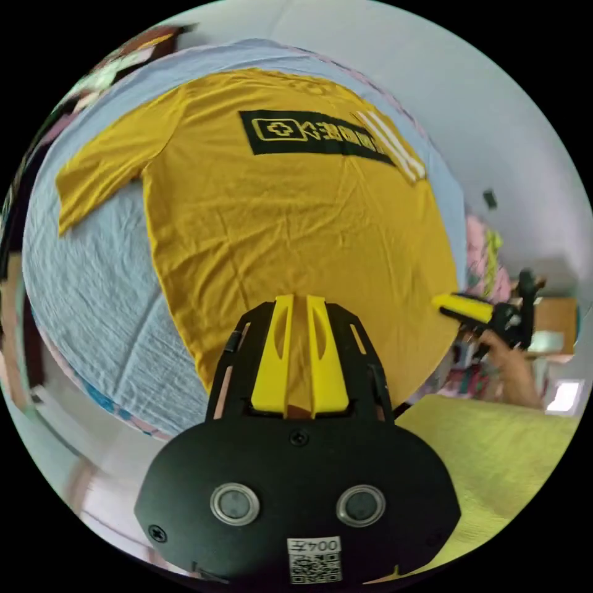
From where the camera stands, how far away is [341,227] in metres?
0.22

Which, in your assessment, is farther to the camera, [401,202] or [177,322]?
[401,202]

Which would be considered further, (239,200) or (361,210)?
(361,210)

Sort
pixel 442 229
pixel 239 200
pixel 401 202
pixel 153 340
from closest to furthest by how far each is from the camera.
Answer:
pixel 153 340, pixel 239 200, pixel 401 202, pixel 442 229

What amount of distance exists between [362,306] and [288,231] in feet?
0.46

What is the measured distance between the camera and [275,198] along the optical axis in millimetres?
186

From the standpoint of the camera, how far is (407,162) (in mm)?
308

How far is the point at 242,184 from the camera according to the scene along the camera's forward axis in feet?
0.56

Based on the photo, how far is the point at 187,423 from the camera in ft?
0.48

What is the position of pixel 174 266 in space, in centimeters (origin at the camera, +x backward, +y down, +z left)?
(-14.6, -3.5, 12.3)

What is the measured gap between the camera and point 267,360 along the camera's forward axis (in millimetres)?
77

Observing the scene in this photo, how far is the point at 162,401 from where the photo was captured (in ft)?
0.45

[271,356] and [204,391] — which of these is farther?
[204,391]

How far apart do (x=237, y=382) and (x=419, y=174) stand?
56.5cm

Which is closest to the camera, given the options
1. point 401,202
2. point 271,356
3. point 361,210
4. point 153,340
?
point 271,356

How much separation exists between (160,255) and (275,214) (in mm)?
134

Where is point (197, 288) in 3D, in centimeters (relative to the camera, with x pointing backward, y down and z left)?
(-15.7, -1.4, 10.0)

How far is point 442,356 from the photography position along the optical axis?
348 mm

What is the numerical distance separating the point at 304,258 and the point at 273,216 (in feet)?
0.20

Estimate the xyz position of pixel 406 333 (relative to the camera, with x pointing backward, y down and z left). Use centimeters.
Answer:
(-27.4, 5.6, -19.4)

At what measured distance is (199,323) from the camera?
0.515ft

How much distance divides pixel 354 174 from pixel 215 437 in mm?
345

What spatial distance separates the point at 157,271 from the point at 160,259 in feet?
0.04
